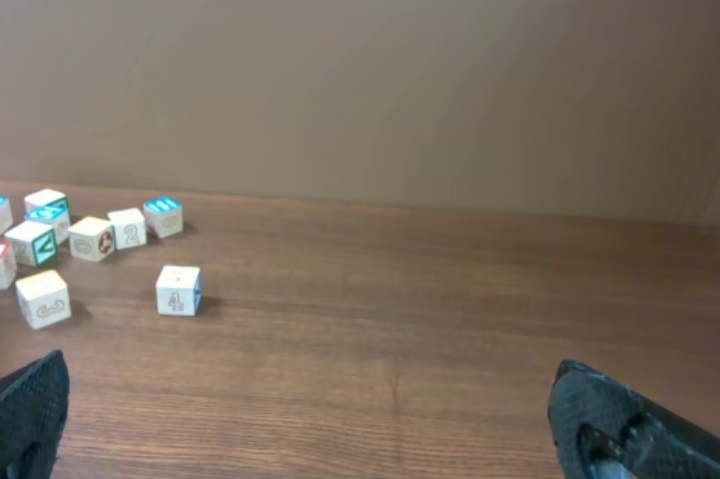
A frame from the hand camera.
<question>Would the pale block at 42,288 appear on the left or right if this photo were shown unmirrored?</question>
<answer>Left.</answer>
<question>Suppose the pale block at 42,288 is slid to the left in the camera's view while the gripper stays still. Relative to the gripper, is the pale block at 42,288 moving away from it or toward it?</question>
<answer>Away from it.</answer>
